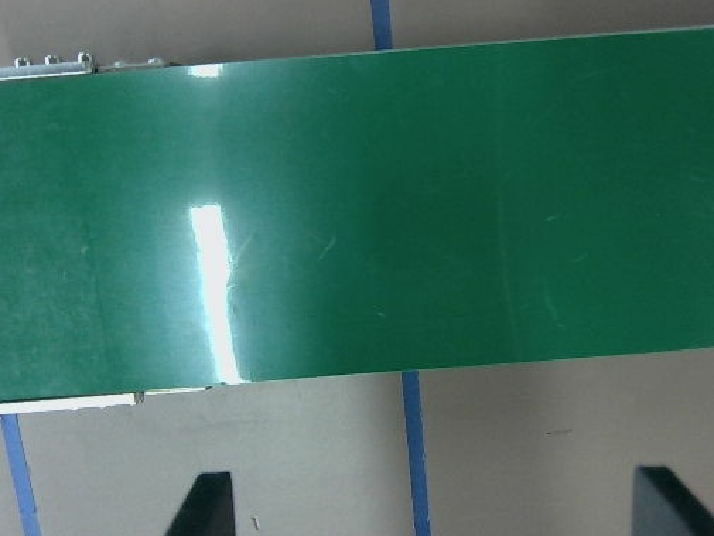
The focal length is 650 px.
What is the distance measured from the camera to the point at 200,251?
0.313m

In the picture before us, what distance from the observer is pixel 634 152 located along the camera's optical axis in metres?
0.300

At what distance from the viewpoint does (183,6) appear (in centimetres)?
35.2

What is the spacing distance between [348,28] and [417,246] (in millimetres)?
132

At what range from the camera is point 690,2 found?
346 millimetres

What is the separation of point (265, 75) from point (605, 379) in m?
0.264

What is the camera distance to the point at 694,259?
1.014ft

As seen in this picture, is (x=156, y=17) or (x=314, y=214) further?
(x=156, y=17)

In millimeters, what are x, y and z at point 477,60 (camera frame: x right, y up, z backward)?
(55, 95, -292)

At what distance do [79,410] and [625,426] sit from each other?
330mm

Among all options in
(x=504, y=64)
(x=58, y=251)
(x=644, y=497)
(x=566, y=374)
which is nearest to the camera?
(x=644, y=497)

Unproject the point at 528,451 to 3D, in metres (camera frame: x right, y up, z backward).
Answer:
(0.105, -0.112, -0.401)

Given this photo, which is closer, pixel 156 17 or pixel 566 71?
pixel 566 71

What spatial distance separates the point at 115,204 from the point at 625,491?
340 mm

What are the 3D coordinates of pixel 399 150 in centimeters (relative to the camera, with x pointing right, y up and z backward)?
(2.0, 5.5, -30.2)

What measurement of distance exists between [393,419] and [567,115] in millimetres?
205

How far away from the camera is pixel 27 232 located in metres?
0.312

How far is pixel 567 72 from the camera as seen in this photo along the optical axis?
29.3cm

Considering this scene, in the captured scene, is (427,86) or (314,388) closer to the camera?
(427,86)

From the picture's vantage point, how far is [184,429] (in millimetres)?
402

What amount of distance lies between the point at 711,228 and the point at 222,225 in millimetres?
233

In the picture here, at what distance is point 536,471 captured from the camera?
15.88 inches

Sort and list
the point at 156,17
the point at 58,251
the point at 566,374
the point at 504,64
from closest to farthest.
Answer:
1. the point at 504,64
2. the point at 58,251
3. the point at 156,17
4. the point at 566,374
